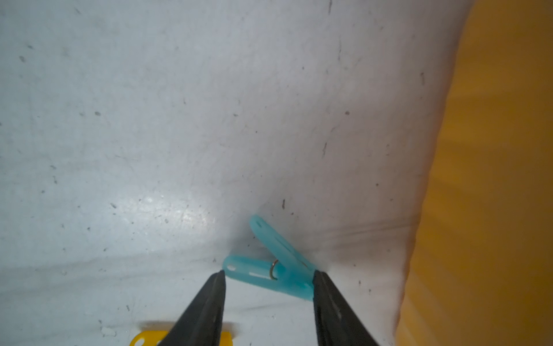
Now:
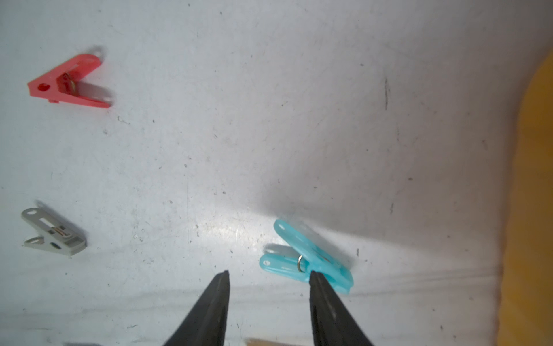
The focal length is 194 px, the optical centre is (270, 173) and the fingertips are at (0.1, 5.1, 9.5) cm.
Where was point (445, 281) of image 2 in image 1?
[367, 234]
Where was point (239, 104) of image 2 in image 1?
out of view
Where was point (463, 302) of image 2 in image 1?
[380, 255]
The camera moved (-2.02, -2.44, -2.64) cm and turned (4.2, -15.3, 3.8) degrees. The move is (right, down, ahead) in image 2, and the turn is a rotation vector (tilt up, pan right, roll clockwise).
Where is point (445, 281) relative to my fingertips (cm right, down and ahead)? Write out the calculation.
Match in image 1: (367, 234)
Lens distortion: small, but non-square pixels can throw off triangulation
Estimated depth ~ 11.1 cm
Right of the camera ~ 10.1 cm
Down from the camera ~ 5.8 cm
From the fingertips = (right, down, depth) - fingertips = (10.1, 5.8, 11.1) - (0.1, 5.1, 9.5) = (10.0, 0.7, 1.6) cm
Would the fingertips close on that exact spot? no
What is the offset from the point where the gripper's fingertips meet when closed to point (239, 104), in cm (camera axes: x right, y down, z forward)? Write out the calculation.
Match in image 1: out of view, so can't triangulate
Estimated depth ~ 11.4 cm
Right of the camera ~ -1.8 cm
Down from the camera ~ -3.8 cm
From the fingertips = (right, down, depth) - fingertips = (-1.8, -3.8, 11.4) - (0.1, 5.1, 9.5) = (-1.9, -8.9, 1.9) cm
Would the fingertips close on that exact spot? no
